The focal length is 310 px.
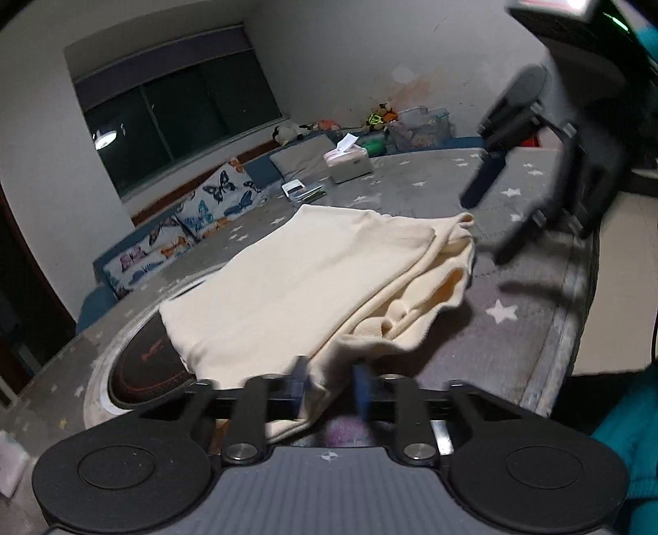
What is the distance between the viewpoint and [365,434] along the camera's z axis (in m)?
0.15

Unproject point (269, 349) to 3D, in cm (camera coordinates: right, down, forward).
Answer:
(-4.2, 4.1, 20.3)

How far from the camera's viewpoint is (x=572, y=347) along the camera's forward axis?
13.4 centimetres

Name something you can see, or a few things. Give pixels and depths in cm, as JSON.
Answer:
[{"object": "round inset hotplate", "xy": [144, 362], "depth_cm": 30.8}, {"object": "tissue box", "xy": [350, 164], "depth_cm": 59.8}, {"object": "folded cream garment", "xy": [313, 279], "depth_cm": 27.0}, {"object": "small card pack", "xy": [302, 191], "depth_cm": 60.2}, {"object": "grey star-patterned table", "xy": [514, 342], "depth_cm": 15.8}]

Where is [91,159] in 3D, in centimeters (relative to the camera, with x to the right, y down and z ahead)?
(-171.2, -92.1, 152.3)

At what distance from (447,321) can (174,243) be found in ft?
6.56

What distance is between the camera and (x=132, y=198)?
2.14 m

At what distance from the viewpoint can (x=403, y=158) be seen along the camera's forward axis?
2.057 ft

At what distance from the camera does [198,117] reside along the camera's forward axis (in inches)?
102.74

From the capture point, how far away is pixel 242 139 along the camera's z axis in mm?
2768

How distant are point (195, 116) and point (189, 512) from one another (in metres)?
3.42

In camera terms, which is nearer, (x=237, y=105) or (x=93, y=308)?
(x=93, y=308)

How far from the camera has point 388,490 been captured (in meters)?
0.05

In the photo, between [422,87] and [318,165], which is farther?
[318,165]

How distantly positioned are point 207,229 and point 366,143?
1.47 metres

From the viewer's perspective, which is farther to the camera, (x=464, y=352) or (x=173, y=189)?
(x=173, y=189)

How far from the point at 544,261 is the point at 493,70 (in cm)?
215.1

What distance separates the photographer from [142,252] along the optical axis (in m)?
1.72
